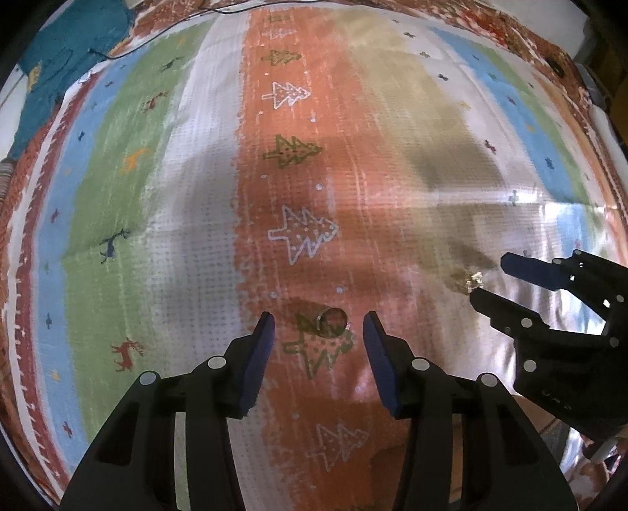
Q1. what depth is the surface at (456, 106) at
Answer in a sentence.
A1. The camera sees the surface at (456, 106) at a depth of 18.9 centimeters.

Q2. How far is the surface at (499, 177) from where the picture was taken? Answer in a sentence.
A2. The z-distance from the camera to the surface at (499, 177) is 16.9 centimeters.

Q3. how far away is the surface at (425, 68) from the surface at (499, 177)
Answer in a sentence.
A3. distance from the surface at (499, 177) to the surface at (425, 68) is roughly 16.4 centimeters

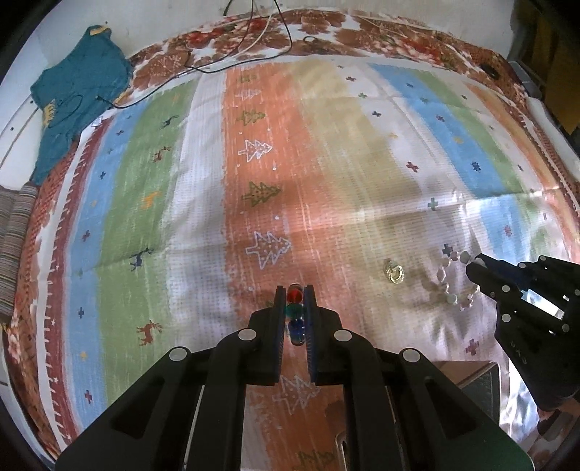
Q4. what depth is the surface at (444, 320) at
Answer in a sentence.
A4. The camera sees the surface at (444, 320) at a depth of 17.8 centimeters.

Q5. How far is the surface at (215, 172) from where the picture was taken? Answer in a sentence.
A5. The z-distance from the camera to the surface at (215, 172) is 25.0 centimeters.

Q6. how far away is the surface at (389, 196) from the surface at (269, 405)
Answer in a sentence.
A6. distance from the surface at (269, 405) to the surface at (389, 196) is roughly 24.3 centimeters

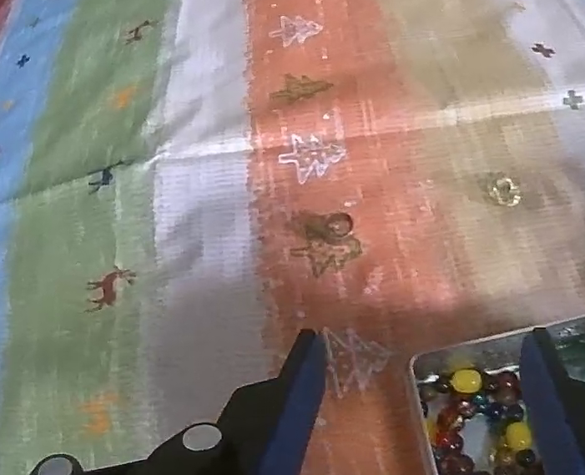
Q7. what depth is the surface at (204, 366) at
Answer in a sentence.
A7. The camera sees the surface at (204, 366) at a depth of 27.2 centimeters.

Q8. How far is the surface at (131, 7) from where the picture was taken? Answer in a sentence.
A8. The z-distance from the camera to the surface at (131, 7) is 45.0 centimeters.

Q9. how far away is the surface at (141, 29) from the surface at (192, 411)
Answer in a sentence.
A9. distance from the surface at (192, 411) to the surface at (141, 29) is roughly 33.4 centimeters

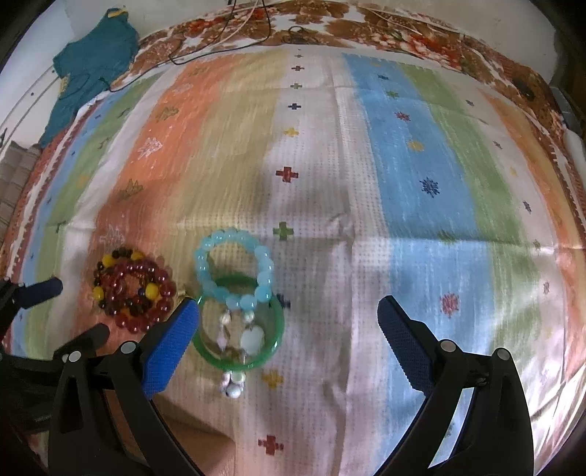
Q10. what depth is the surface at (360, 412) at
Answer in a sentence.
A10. The camera sees the surface at (360, 412) at a depth of 12.2 centimeters.

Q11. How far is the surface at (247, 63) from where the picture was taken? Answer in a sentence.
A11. The z-distance from the camera to the surface at (247, 63) is 30.8 centimeters.

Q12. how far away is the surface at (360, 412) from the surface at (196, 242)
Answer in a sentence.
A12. distance from the surface at (196, 242) to the surface at (360, 412) is roughly 19.1 centimeters

